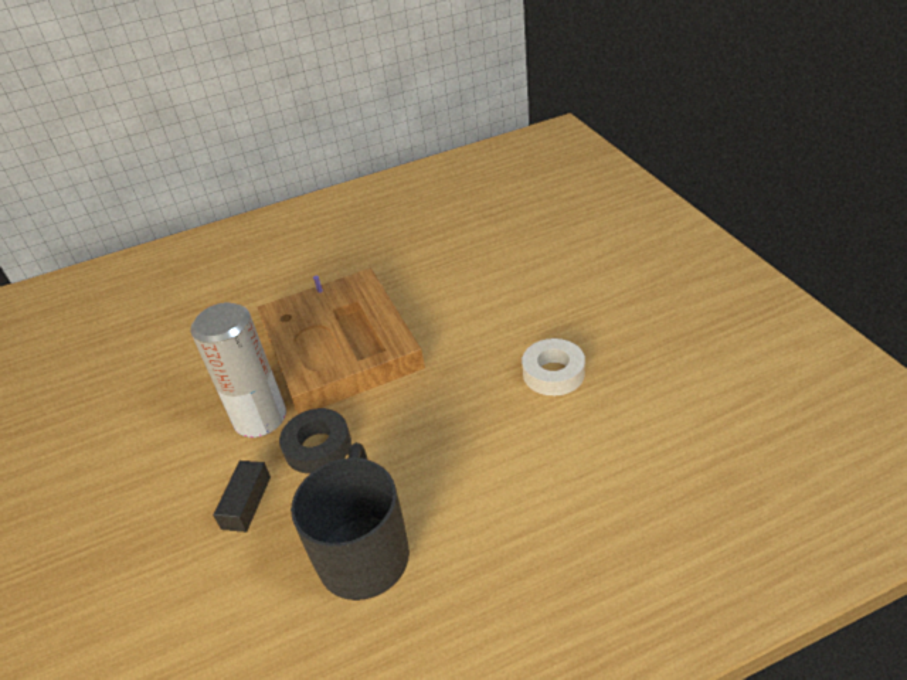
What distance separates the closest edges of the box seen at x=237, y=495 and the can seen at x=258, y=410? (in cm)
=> 4.3 centimetres.
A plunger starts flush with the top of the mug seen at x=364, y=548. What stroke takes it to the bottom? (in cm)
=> 7.7 centimetres.
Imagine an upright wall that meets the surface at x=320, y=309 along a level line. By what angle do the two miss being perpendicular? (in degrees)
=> 0°.
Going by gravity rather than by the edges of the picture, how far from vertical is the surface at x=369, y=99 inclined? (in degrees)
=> 0°.
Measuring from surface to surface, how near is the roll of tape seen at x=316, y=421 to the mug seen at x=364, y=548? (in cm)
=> 4.2 centimetres.
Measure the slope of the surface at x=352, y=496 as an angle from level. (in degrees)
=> 89°.
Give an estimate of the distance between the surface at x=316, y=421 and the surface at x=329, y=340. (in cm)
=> 10.9 centimetres.
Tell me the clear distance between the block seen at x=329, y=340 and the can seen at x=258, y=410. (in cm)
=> 0.9 centimetres.
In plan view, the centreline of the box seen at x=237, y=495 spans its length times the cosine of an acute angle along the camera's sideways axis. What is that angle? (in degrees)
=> 80°.
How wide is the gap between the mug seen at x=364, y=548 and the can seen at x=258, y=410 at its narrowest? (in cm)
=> 11.9 centimetres.
